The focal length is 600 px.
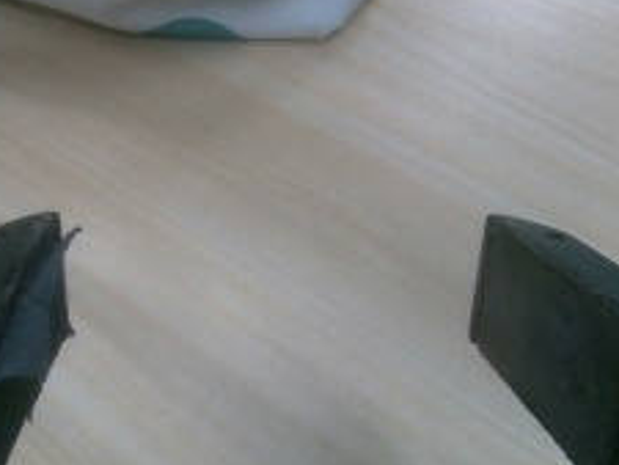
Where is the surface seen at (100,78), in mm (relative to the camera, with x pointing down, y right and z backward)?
(-49, -66, -180)

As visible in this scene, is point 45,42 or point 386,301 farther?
point 45,42

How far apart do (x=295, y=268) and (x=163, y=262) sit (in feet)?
0.111

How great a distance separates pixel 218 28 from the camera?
0.616 feet

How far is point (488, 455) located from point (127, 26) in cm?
15.4

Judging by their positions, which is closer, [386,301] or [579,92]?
[386,301]

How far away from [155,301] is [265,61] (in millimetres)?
88

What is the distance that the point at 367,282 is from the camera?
0.506 feet

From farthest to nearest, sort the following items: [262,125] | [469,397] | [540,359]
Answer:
1. [262,125]
2. [469,397]
3. [540,359]

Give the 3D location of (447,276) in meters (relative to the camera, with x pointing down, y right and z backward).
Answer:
(0.011, 0.033, -0.158)

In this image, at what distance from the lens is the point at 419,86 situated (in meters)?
0.191

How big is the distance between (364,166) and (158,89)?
0.068m

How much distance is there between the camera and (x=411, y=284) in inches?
6.11

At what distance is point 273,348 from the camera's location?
0.467 ft

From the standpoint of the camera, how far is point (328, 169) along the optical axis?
17.1 cm

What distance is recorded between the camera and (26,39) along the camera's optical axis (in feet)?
0.612

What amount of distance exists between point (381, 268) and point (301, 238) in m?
0.021

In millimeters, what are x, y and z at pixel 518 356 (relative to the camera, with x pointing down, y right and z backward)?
(18, 30, -93)

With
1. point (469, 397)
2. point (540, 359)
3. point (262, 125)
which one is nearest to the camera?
point (540, 359)

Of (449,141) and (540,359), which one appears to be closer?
(540,359)

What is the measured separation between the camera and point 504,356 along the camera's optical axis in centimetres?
9.7

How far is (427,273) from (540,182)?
0.148 feet

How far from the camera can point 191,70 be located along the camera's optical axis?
18.6 centimetres
